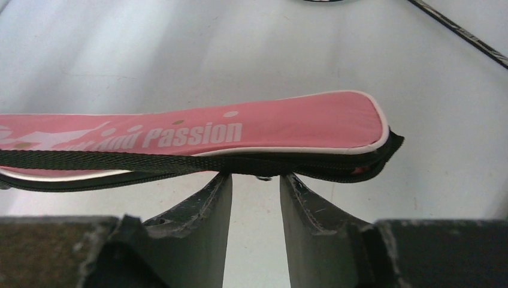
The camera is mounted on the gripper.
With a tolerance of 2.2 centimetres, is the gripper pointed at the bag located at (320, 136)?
No.

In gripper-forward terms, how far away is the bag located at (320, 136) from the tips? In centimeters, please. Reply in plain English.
The fingertips would draw level with the bag located at (320, 136) after a forward move of 0.8 centimetres.

